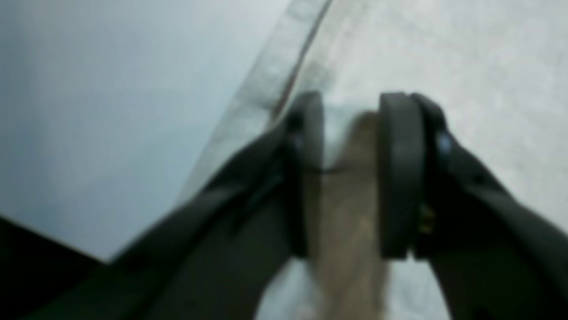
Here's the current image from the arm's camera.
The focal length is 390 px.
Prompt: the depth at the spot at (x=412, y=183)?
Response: 8.6 cm

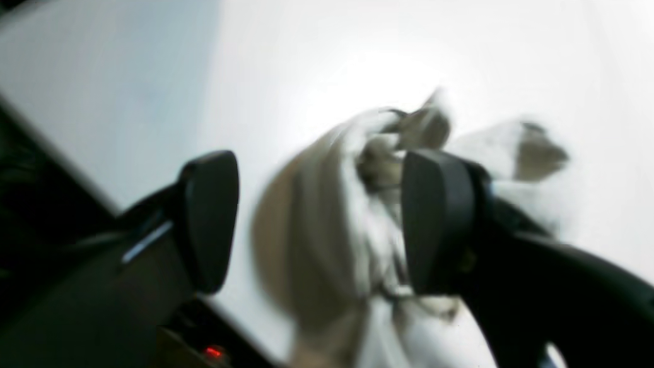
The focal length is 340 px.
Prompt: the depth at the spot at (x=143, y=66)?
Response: 22.8 cm

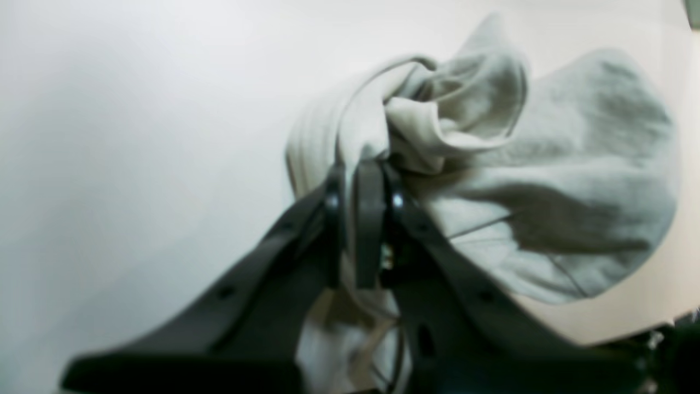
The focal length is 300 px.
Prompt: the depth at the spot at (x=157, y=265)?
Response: 13.0 cm

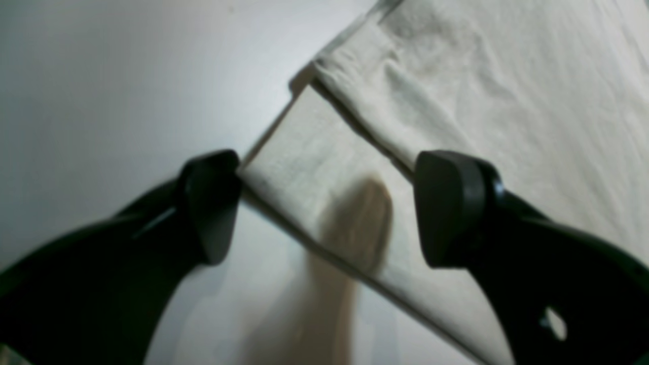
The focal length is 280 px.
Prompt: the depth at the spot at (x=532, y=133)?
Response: 19.3 cm

